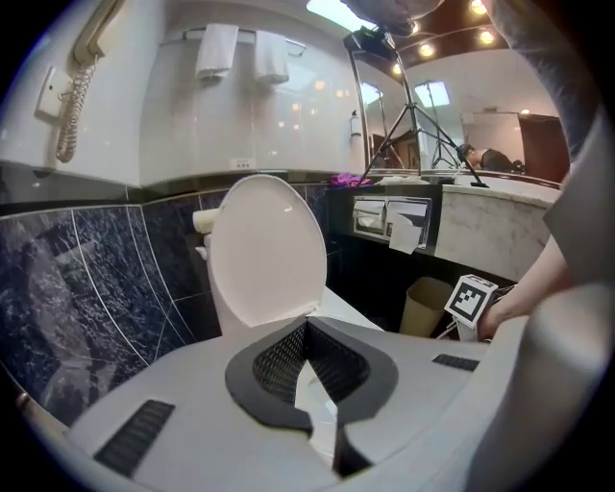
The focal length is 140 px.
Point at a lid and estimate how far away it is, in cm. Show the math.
Position in the image: (267, 265)
Opposite edges: (210, 260), (321, 235)
Size in pixels = √((321 - 210)² + (260 - 235)²) = 114 px
Physical size ≈ 34.2 cm
Distance from the camera = focal length × physical size / size in pixels = 140 × 34.2 / 114 = 42.0 cm
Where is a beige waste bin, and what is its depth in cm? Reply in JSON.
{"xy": [428, 296], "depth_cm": 65.9}
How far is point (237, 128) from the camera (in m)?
0.456
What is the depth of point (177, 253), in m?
0.454
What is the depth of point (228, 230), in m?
0.355
